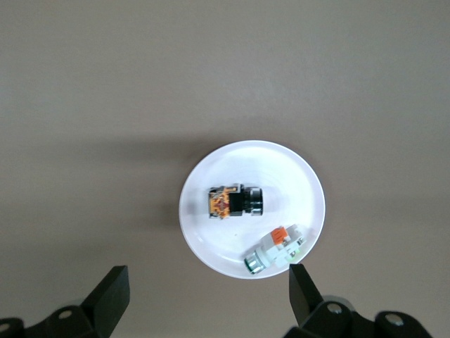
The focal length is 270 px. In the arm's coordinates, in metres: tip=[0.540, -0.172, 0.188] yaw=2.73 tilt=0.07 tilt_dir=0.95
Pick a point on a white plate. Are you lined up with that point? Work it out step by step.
White plate: pixel (263, 165)
Going straight down, the gripper lands at: (218, 192)
Error right in the image ~ 0.058 m
Error up in the image ~ 0.030 m
Image right, in the arm's axes = (cos(yaw), sin(yaw)) = (cos(2.73), sin(2.73)) = (-0.916, 0.400)
Image up, in the arm's axes = (-sin(yaw), cos(yaw)) = (-0.400, -0.916)
Move = error right * image right + error up * image up = 0.058 * (-0.916, 0.400) + 0.030 * (-0.400, -0.916) = (-0.065, -0.004) m
Goal = tip + move = (0.540, -0.172) + (-0.065, -0.004) = (0.475, -0.176) m
Length of the move = sqrt((-0.065)**2 + (-0.004)**2) = 0.065 m
Lined up (within 0.02 m)? 0.065 >= 0.02, so no
